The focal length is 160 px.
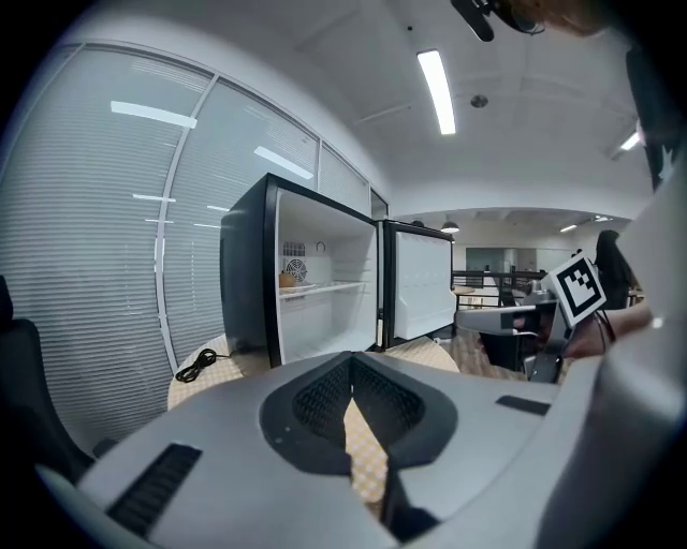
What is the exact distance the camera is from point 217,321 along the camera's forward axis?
766mm

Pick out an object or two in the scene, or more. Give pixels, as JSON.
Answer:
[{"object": "plate", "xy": [305, 286]}]

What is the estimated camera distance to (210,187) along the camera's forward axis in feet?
2.26

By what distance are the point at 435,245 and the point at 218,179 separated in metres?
1.20

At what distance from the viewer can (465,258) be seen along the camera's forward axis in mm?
3256

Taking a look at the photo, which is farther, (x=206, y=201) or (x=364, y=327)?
(x=206, y=201)

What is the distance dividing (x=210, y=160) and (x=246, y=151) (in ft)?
0.85

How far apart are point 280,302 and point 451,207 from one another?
321.6cm

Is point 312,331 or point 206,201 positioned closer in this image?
point 312,331

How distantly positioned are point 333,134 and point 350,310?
199.4 cm

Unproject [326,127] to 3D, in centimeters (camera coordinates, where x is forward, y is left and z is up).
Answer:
(143.3, 20.3, 164.0)

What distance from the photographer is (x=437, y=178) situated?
8.335ft

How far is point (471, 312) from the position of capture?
171 millimetres

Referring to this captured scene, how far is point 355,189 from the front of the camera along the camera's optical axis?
1.99m

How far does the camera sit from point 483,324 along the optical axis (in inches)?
6.13

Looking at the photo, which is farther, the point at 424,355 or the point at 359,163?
the point at 359,163

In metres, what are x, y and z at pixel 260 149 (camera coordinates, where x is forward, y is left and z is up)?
(0.905, 0.600, 0.885)

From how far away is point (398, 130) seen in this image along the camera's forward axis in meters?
2.17
